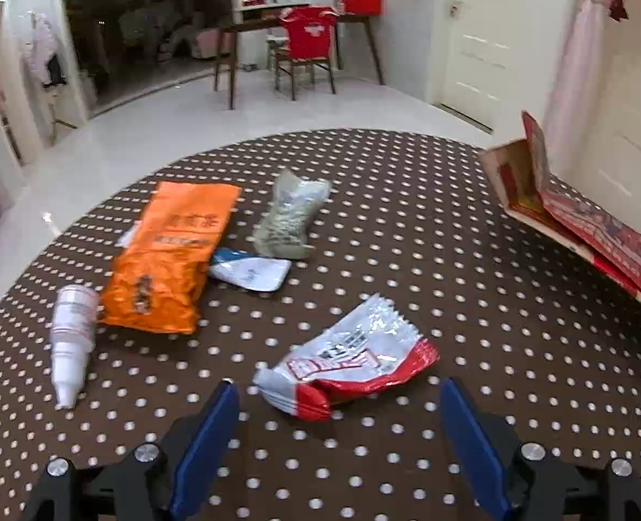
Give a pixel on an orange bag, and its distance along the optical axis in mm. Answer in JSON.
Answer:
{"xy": [167, 261], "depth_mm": 154}

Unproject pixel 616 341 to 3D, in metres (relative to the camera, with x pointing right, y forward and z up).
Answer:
(0.160, 0.126, -0.038)

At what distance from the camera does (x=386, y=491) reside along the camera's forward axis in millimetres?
96

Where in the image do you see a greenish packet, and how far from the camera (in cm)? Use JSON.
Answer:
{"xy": [295, 214], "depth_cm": 18.6}

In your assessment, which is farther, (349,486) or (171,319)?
(171,319)

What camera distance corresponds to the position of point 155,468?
0.06 meters

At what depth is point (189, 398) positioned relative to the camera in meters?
0.12

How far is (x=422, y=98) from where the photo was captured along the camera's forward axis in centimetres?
261.0

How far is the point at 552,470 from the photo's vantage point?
0.05m

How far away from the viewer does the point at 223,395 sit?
95 mm

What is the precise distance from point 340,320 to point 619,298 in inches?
6.98

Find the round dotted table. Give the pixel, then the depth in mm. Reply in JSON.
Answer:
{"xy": [390, 506], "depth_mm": 92}

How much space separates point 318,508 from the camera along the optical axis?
0.304ft

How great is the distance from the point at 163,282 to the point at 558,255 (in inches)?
8.86

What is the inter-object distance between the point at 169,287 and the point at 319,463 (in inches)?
4.00

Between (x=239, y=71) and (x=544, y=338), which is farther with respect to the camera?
(x=239, y=71)

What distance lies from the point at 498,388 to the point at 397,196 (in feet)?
0.45

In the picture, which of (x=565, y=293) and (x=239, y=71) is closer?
(x=565, y=293)

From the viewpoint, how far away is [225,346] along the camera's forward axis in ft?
0.47

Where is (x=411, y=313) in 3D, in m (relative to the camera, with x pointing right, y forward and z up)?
(0.042, 0.150, -0.024)
